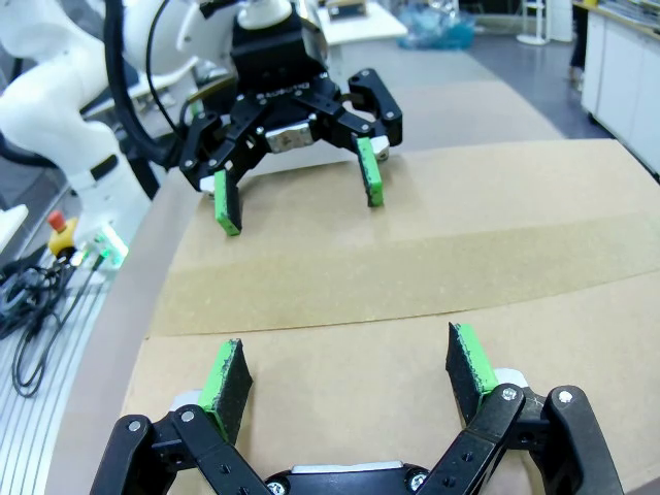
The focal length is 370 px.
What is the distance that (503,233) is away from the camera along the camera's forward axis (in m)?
0.19

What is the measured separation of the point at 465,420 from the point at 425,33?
370.5cm

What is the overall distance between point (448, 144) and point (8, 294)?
86.5 centimetres

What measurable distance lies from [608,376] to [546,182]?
0.455 feet

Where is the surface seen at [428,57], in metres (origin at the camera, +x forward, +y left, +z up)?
(3.059, -0.912, 1.845)

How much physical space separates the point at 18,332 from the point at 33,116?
421mm

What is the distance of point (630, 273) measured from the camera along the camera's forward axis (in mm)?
142

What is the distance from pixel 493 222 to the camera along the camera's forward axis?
197mm

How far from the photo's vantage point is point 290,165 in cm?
48.9

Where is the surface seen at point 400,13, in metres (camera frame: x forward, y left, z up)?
(3.195, -0.713, 2.451)

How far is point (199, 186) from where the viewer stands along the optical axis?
238 mm

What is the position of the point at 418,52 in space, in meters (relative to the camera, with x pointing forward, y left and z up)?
(3.217, -0.859, 1.992)

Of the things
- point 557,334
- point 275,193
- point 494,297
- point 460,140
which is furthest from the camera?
point 460,140

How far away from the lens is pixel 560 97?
2.31 m

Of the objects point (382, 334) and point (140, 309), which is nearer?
point (382, 334)

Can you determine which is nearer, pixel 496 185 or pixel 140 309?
pixel 496 185

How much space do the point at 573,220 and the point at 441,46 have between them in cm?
367.4

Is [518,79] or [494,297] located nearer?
[494,297]

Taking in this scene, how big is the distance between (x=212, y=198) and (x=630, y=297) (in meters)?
0.27

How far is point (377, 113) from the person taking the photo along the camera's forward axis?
0.789 feet

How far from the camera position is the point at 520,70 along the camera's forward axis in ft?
9.08

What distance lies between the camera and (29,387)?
1.481ft

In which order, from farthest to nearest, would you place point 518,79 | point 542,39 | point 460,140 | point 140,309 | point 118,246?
point 542,39, point 518,79, point 118,246, point 460,140, point 140,309
